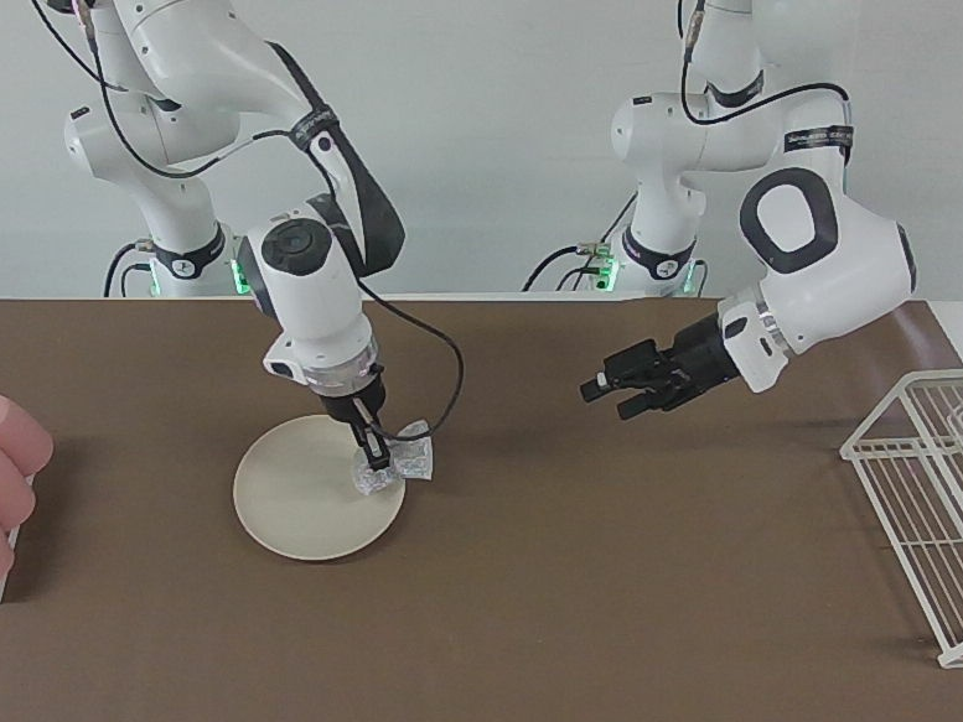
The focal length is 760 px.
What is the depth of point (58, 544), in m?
0.976
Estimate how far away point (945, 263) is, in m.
2.055
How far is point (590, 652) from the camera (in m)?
0.907
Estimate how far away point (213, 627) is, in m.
0.918
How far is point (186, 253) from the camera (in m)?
1.269
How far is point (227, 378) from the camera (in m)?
1.145
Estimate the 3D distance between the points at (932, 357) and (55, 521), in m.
1.321
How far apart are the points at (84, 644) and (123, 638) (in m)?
0.044
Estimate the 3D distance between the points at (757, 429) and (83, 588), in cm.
94.2
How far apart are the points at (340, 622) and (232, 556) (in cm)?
16.8
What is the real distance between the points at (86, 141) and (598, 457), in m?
0.847
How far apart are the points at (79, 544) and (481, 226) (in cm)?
129.2
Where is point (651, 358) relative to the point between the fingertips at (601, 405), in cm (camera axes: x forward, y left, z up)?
-10.4, -2.9, 4.4
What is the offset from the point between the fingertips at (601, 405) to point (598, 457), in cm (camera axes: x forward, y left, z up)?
16.6, -3.3, -6.5
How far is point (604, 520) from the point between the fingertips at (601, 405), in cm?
18.5
